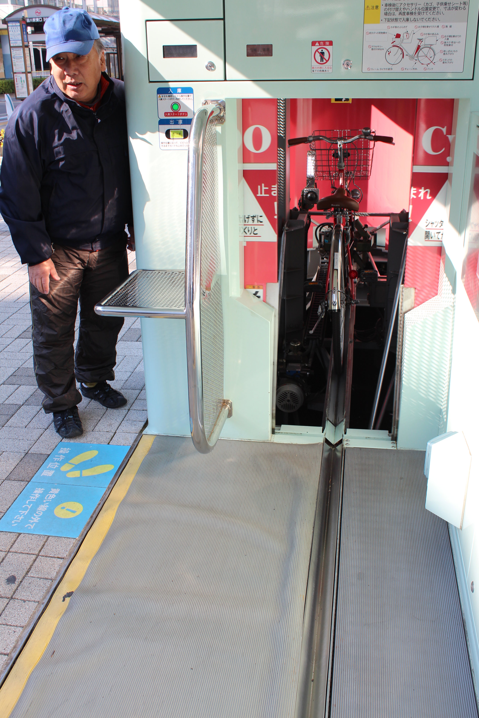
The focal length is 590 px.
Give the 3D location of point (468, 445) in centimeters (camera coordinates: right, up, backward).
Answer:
(85, -32, -219)

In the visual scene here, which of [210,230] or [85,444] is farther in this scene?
[85,444]

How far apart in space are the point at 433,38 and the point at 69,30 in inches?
59.9

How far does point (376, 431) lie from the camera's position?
10.6ft

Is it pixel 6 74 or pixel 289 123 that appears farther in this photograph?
pixel 6 74

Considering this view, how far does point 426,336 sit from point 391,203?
11.2 ft

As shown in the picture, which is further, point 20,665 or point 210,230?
point 210,230

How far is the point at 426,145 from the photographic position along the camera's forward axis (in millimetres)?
2686

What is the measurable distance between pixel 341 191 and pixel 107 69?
5.64 m

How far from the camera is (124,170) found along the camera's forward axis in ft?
9.74

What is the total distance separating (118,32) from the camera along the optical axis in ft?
18.6

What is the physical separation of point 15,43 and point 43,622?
27.8 ft

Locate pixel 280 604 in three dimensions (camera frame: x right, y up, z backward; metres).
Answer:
(0.16, -0.93, -2.24)

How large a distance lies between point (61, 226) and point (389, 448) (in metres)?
2.03

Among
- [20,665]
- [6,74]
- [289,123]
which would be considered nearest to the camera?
[20,665]

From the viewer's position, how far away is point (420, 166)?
2.72 meters

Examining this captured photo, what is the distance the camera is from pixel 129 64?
258 centimetres

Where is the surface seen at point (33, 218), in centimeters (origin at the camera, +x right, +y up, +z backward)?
(-98, 67, -281)

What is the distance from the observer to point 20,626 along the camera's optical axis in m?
2.19

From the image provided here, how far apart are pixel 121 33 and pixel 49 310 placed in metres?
1.36

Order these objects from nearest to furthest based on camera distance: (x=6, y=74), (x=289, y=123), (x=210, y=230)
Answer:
(x=210, y=230) < (x=289, y=123) < (x=6, y=74)

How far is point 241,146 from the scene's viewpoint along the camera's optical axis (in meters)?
2.84

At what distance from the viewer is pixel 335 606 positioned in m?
2.22
